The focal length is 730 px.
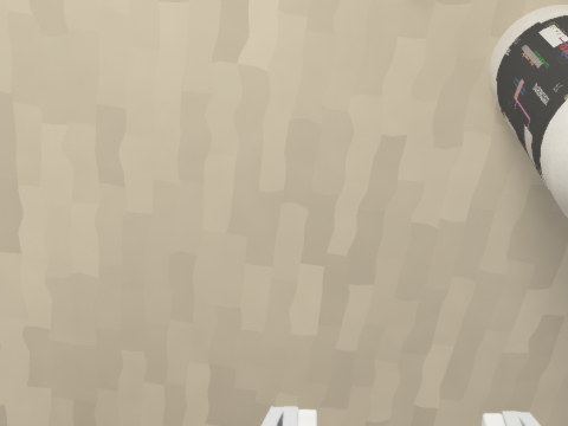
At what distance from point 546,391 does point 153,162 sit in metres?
0.245

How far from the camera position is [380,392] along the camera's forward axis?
404 mm

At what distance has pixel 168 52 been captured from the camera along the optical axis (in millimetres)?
316

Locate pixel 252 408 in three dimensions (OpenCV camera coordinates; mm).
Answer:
(-18, 111, 414)

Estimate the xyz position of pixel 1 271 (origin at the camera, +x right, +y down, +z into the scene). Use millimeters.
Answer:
(-145, 30, 376)

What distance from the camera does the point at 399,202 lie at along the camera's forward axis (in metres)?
0.346

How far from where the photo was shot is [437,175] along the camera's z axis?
339mm

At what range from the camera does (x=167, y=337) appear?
0.392m

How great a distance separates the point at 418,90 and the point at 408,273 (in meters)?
0.096

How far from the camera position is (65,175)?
1.140ft

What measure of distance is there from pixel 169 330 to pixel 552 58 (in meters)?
0.236

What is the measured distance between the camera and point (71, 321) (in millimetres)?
389

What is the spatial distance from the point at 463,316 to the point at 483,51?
0.140 metres

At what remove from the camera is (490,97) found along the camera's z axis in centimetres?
31.9

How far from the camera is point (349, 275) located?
36.7cm

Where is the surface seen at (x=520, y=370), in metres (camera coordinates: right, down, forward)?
(0.128, 0.085, 0.392)

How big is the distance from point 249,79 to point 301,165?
0.047 m

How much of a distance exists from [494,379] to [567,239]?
0.092 meters
